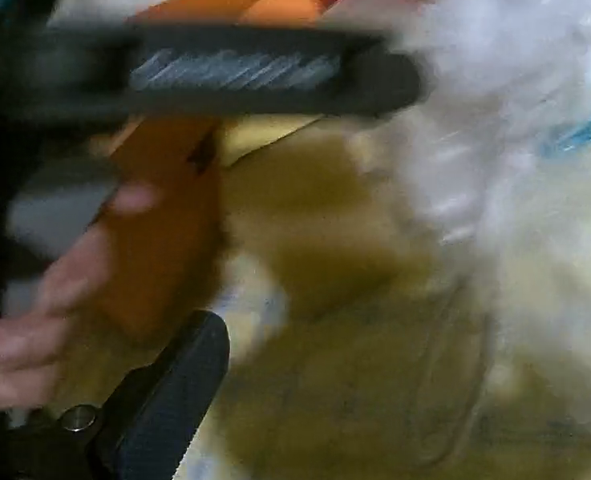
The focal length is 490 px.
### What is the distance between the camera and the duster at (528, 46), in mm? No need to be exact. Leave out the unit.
157

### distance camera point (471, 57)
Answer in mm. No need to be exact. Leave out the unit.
175

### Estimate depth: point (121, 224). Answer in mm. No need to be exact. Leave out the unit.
253

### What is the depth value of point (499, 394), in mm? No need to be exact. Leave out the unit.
178

